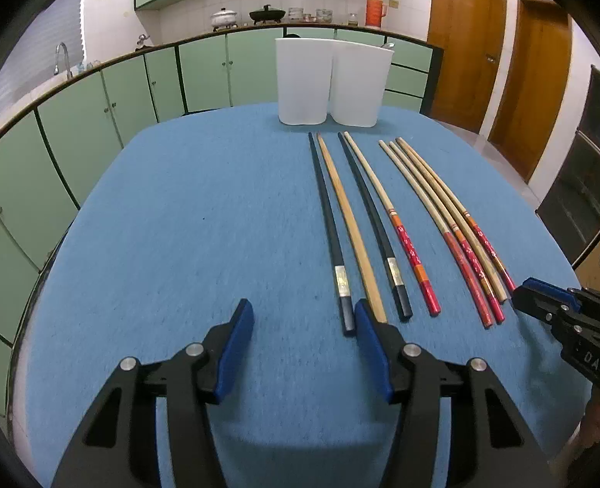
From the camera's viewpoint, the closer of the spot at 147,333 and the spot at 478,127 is the spot at 147,333.
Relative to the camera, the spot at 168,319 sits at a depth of 11.8 cm.
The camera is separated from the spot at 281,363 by 10.5 cm.
